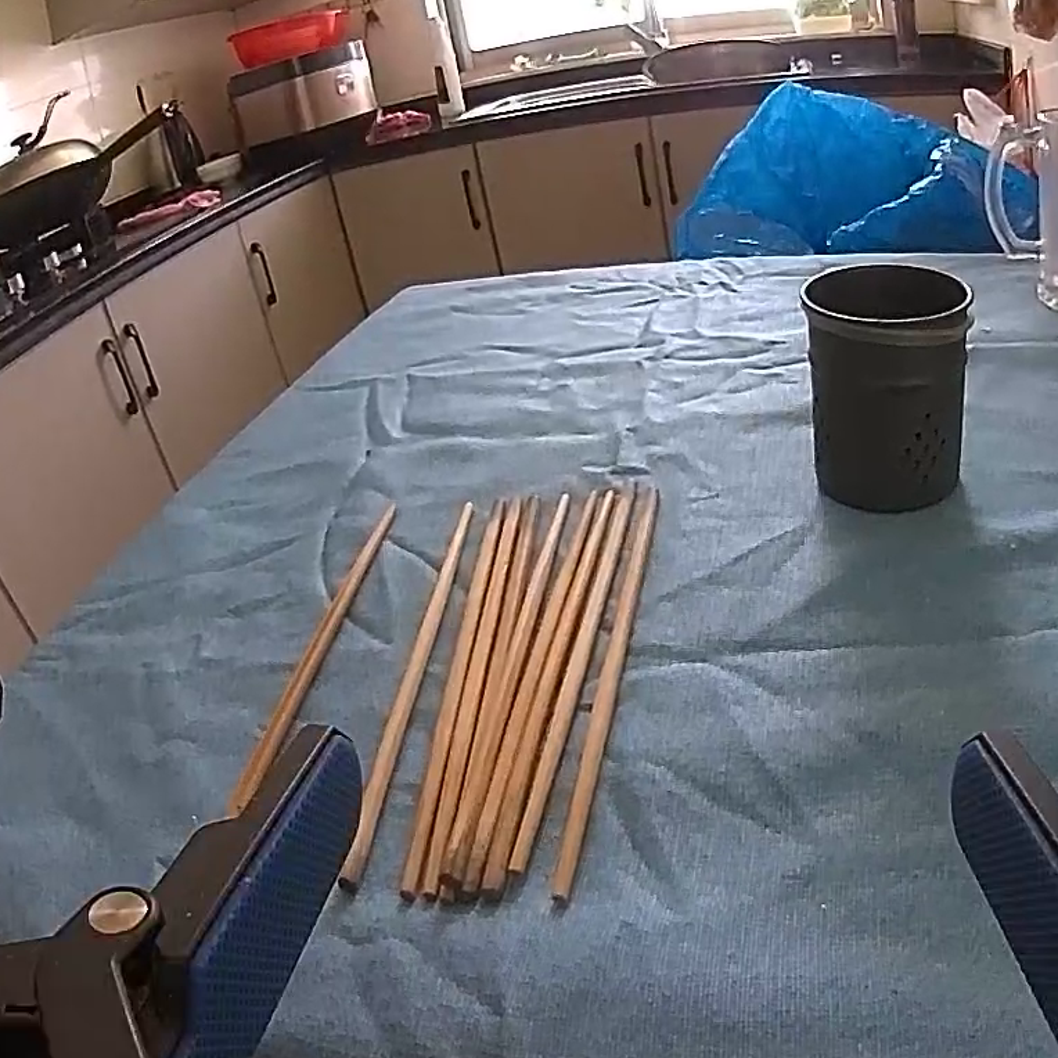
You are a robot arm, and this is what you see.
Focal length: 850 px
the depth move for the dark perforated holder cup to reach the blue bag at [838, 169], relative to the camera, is farther
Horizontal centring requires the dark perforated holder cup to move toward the left.
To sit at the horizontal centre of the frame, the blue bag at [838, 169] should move left.
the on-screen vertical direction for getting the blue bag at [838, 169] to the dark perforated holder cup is down
